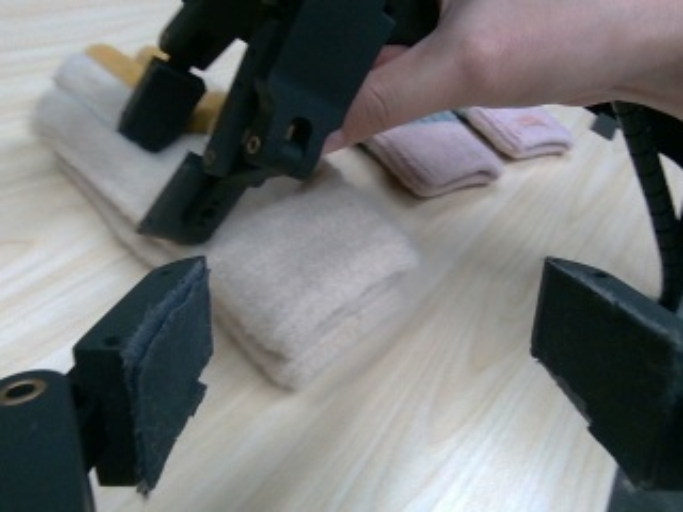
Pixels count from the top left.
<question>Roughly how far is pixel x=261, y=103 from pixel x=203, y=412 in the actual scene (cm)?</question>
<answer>10.5 centimeters</answer>
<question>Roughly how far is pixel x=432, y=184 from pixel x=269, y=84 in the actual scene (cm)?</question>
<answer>15.2 centimeters</answer>
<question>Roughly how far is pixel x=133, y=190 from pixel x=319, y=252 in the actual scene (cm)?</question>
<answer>8.0 centimeters</answer>
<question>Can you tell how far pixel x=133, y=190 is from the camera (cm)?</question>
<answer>18.6 centimeters</answer>
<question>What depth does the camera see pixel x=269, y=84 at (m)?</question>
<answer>0.123 meters</answer>
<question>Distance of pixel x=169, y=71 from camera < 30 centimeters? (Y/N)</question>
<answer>Y</answer>
